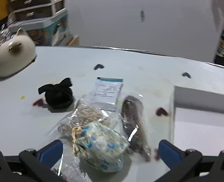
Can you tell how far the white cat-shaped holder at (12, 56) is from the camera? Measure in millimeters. approximately 425 millimeters
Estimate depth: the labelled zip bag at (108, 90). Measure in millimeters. approximately 375 millimeters
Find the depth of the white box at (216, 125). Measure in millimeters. approximately 297 millimeters
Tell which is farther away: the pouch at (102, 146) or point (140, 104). point (140, 104)
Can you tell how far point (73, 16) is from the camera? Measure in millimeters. approximately 1091 millimeters
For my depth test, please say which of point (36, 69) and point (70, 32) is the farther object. point (70, 32)
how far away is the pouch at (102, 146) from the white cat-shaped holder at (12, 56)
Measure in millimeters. approximately 413 millimeters
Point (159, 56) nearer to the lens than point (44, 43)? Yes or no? yes
